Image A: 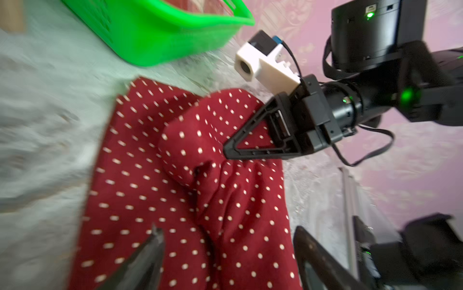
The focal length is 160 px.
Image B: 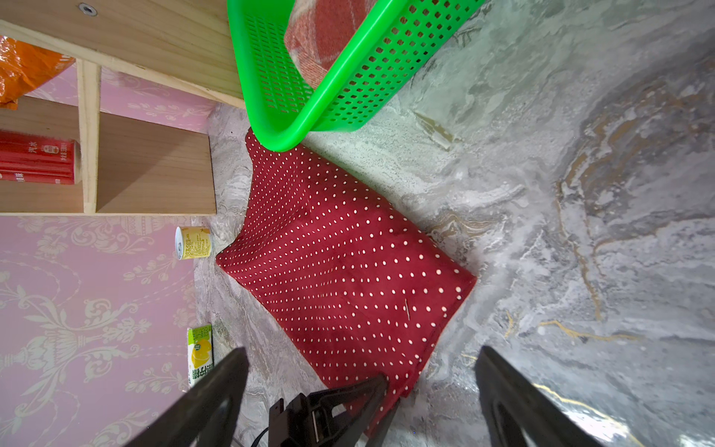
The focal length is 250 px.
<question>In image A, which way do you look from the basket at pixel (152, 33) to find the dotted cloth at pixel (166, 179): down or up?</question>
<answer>down</answer>
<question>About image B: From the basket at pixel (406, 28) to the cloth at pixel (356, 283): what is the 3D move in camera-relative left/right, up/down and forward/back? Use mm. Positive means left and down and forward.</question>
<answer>[33, 179, 96]</answer>
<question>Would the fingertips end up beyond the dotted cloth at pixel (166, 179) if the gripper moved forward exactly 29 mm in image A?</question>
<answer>No</answer>
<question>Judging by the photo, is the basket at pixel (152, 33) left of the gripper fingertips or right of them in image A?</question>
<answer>left</answer>
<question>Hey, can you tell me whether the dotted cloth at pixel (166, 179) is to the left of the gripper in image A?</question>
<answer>Yes</answer>
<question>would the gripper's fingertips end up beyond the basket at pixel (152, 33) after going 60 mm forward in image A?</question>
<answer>No</answer>
